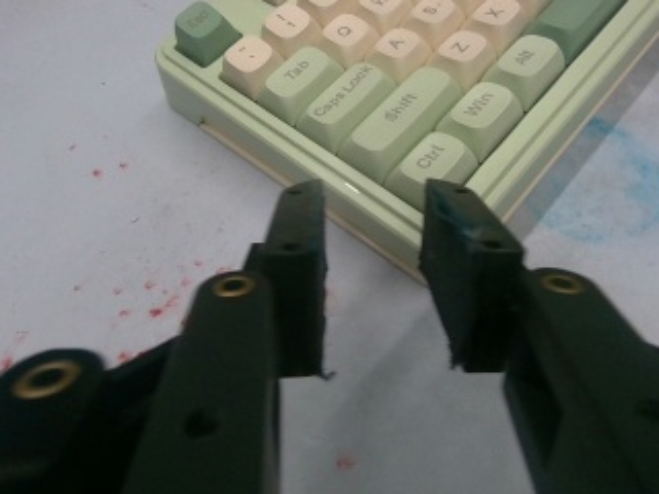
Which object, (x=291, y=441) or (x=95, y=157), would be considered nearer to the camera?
(x=291, y=441)

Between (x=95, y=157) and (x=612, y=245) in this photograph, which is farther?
(x=95, y=157)

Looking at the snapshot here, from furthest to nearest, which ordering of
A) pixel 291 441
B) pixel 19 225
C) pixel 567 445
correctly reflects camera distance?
pixel 19 225 → pixel 291 441 → pixel 567 445

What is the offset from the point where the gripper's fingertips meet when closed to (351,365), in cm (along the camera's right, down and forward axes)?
(-0.3, 4.0, 2.5)

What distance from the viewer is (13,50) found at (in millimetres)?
254

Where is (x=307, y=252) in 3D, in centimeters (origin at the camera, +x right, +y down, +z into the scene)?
(-0.4, 0.1, 8.0)

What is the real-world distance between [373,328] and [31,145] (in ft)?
0.602

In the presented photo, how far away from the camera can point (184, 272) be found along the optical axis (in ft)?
0.526

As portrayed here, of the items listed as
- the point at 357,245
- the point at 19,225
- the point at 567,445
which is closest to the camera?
the point at 567,445

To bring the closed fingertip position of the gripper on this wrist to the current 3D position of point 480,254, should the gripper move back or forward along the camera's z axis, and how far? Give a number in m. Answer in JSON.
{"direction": "back", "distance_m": 0.030}

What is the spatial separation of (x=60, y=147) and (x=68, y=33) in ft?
0.282

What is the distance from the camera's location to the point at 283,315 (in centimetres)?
8.3

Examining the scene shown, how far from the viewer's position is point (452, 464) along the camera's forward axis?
0.375 ft

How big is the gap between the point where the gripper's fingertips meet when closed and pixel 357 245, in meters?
0.043

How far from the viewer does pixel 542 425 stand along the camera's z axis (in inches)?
2.71

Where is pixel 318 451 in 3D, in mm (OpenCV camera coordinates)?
(-3, 57, 123)

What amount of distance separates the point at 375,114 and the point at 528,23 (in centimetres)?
6.2

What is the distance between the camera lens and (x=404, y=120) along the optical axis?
13.1cm

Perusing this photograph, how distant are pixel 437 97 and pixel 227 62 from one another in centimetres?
7.2

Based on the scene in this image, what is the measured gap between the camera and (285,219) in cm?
9.3

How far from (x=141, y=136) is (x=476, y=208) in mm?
160

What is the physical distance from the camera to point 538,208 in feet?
0.461

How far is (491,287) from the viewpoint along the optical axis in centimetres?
7.9

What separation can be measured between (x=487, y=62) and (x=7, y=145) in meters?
0.215

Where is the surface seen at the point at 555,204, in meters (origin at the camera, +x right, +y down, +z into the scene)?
(0.073, -0.014, 0.140)

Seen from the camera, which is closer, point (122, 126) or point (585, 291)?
point (585, 291)

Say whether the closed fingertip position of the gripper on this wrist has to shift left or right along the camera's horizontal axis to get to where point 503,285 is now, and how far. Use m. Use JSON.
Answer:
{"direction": "right", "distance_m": 0.021}
